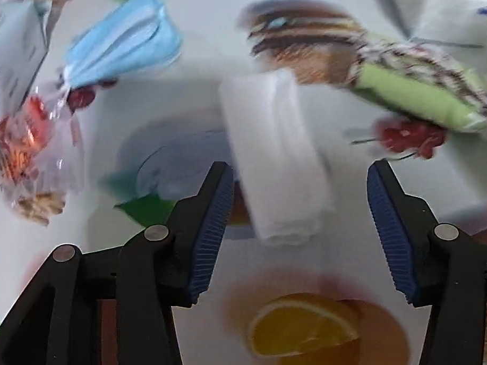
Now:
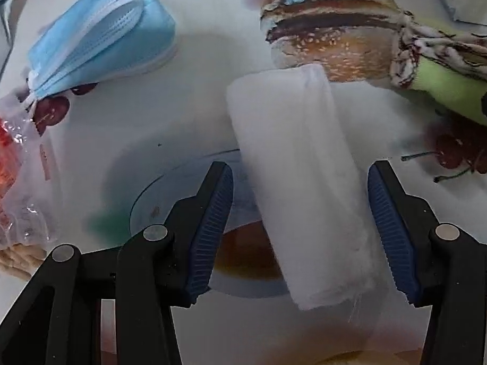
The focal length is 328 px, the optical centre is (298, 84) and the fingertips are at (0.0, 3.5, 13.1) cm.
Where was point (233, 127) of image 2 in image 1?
[222, 115]
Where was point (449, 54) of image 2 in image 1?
[387, 58]
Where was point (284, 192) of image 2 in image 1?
[259, 164]
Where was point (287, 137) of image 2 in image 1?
[263, 125]
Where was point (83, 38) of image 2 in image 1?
[110, 46]
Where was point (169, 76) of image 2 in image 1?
[174, 77]
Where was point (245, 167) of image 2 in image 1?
[229, 143]
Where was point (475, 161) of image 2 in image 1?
[420, 149]
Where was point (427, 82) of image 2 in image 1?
[372, 82]
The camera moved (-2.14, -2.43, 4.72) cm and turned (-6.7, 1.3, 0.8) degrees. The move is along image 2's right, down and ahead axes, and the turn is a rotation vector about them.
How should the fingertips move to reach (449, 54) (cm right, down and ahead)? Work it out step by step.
Same point in image 1: (387, 58)
Lens distortion: too large to triangulate
Depth by eye ≈ 13.6 cm
Right of the camera ≈ 6.8 cm
Down from the camera ≈ -1.4 cm
From the fingertips = (right, down, depth) - fingertips = (6.8, -1.4, 13.6) - (0.0, 3.5, 13.1) = (6.8, -4.9, 0.5) cm
Between the fingers? no
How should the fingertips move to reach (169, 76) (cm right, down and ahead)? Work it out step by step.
Same point in image 1: (174, 77)
Lens distortion: small
Without the rotation = (174, 77) rotated by (6.7, -1.3, -0.8) degrees = (164, 40)
Parallax in y = 40 - 76 = -36 px
Pixels from centre = 40 - 84 = -44 px
Depth = (focal length * move down - pixels from centre * move ahead) / parallax = (328 * (-2.43) - (-44) * 4.72) / (-36) = (-797.04 - (-207.68)) / (-36) = -589.36 / (-36) = 16.4 cm
Right of the camera ≈ -6.8 cm
Down from the camera ≈ -0.4 cm
From the fingertips = (right, down, depth) - fingertips = (-6.8, -0.4, 16.4) - (0.0, 3.5, 13.1) = (-6.8, -3.9, 3.3) cm
Between the fingers? no
